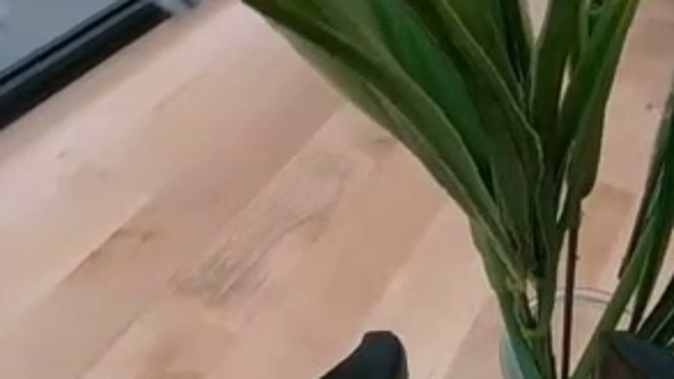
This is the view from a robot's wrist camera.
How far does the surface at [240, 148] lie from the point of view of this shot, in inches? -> 18.1 inches
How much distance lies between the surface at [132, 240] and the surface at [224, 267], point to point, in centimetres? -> 5.2 centimetres
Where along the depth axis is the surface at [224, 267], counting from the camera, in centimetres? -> 38.6 centimetres
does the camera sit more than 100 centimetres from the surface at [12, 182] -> No
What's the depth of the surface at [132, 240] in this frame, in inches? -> 15.8 inches
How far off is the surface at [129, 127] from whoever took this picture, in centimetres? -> 47.1 centimetres
